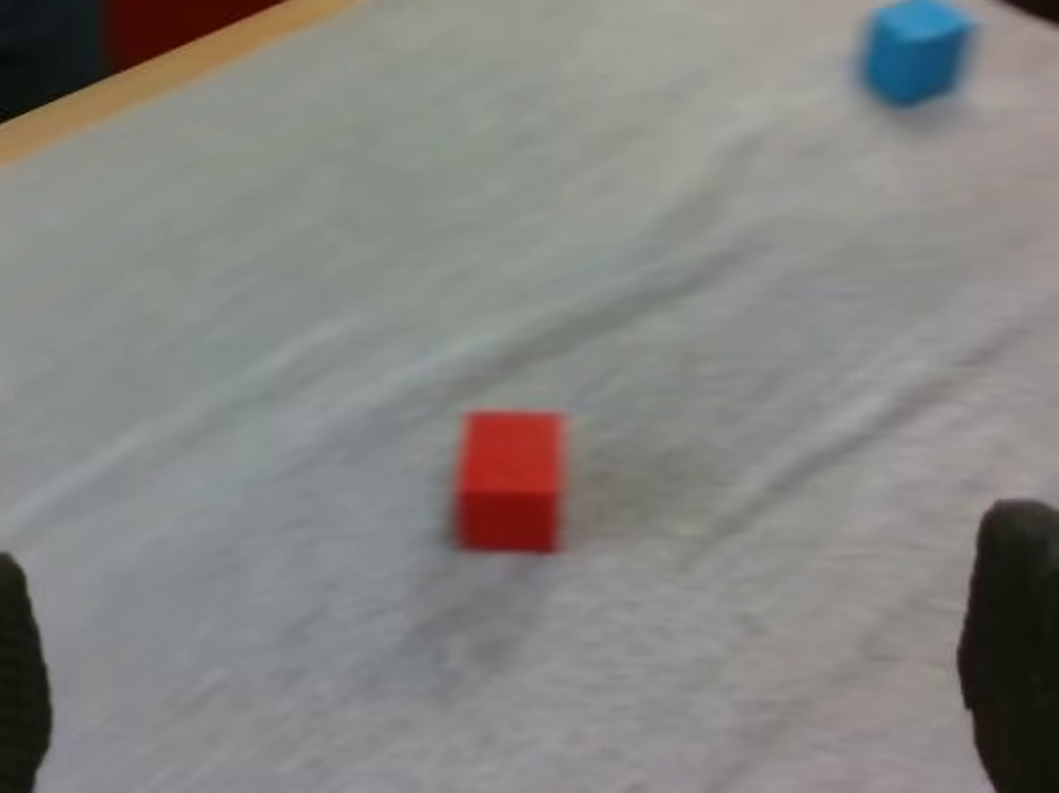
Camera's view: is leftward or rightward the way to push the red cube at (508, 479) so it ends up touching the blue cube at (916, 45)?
rightward
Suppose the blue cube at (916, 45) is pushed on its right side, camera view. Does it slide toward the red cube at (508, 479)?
yes
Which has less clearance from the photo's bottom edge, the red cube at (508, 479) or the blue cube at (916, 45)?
the red cube
